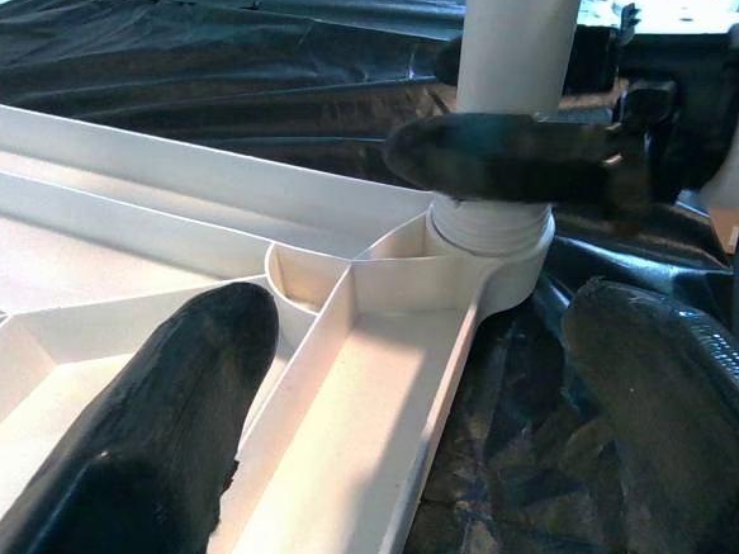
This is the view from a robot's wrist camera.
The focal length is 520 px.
I want to know how far the spot at pixel <60, 270> is from the camera. Reply in plain English. It's about 9.5 in away.
Does the spot at pixel <355, 398> lie farther from the camera than the spot at pixel <157, 431>? Yes.
what is distance of the spot at pixel <288, 99> to the camera
Reply in plain English. Maybe 12.4 in.
Any idea how far the spot at pixel <162, 178> is from the spot at pixel <288, 99>? Reply in plain English. The distance is about 3.8 in.
